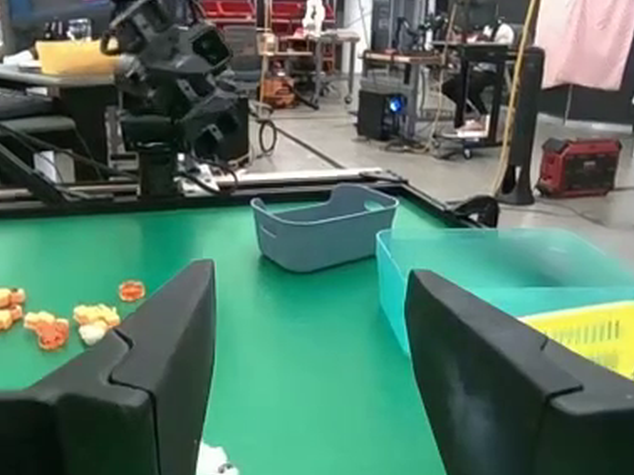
Question: Which lateral direction increases the gripper's distance from the grey-blue plastic bin at pixel column 317, row 237? Format: JSON
Answer: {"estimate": "left"}

Question: From the camera's perspective, does the hand sit right or left of the yellow bin at pixel column 628, row 334? Format: JSON
Answer: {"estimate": "left"}

Question: Where is the grey-blue plastic bin at pixel column 317, row 237 vertically in the frame compared to the yellow bin at pixel column 628, row 334, up or down? Format: JSON
Answer: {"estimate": "up"}

Question: Moving the gripper 70 cm ahead, are its fingertips carried past the grey-blue plastic bin at pixel column 317, row 237? Format: JSON
Answer: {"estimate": true}

